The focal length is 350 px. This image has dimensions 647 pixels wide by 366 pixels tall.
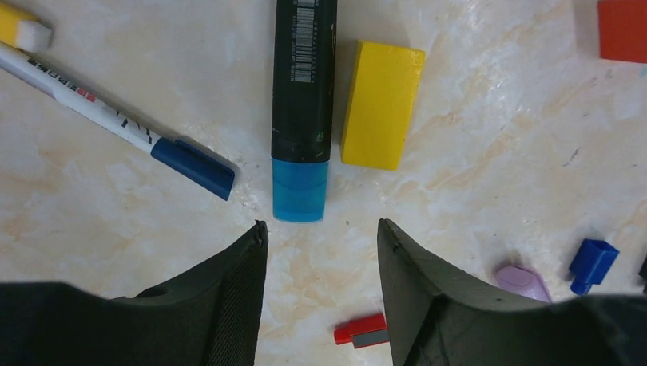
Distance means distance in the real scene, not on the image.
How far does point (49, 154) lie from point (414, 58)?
0.18 metres

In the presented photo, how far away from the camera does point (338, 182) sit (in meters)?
0.18

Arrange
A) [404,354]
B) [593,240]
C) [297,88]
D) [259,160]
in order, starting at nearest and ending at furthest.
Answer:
1. [404,354]
2. [297,88]
3. [259,160]
4. [593,240]

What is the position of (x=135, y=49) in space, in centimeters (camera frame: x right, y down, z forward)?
(-8.3, -5.9, 15.2)

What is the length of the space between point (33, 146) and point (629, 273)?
13.38 inches

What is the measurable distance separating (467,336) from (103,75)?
17.6cm

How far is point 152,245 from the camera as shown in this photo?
0.20 m

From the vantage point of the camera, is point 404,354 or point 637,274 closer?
point 404,354

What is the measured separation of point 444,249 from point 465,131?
0.07 metres

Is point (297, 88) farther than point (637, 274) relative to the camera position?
No

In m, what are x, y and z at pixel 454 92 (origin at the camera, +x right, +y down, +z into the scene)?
(0.061, -0.043, 0.161)

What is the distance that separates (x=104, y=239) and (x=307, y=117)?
13.8cm

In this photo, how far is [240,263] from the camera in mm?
96

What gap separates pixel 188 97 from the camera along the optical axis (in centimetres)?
16.1

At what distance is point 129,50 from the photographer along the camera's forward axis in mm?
152

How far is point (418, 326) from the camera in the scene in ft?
0.27

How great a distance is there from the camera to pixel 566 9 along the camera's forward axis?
5.78 inches

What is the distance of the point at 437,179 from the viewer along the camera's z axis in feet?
0.59

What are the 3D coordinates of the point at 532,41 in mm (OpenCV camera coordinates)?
(93, -63, 152)

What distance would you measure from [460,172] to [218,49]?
132 millimetres

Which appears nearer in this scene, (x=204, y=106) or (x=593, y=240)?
(x=204, y=106)

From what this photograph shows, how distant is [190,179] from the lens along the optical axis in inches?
7.02

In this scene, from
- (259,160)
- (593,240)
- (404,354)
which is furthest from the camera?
(593,240)
